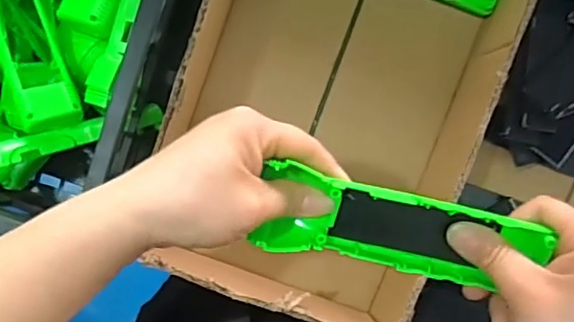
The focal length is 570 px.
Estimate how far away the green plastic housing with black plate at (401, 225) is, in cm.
31.2
